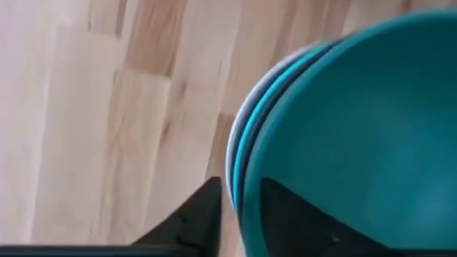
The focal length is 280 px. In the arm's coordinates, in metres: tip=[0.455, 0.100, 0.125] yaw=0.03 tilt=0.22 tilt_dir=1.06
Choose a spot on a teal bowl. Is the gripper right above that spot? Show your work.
Teal bowl: pixel (376, 141)
Where the gripper would land: (213, 138)
Offset right in the picture ~ 0.067 m
Offset up in the picture ~ 0.015 m
Picture right, in the arm's axes = (cos(yaw), sin(yaw)) = (cos(0.03), sin(0.03)) = (1.000, 0.030)
Picture up, in the arm's axes = (-sin(yaw), cos(yaw)) = (-0.030, 1.000)
Move = offset right * picture right + offset up * picture up = 0.067 * (1.000, 0.030) + 0.015 * (-0.030, 1.000) = (0.067, 0.017) m
New position = tip + move = (0.455, 0.100) + (0.067, 0.017) = (0.522, 0.117) m
Distance to move = sqrt(0.067**2 + 0.017**2) = 0.069 m
Lined up (within 0.02 m)? 0.069 >= 0.02, so no
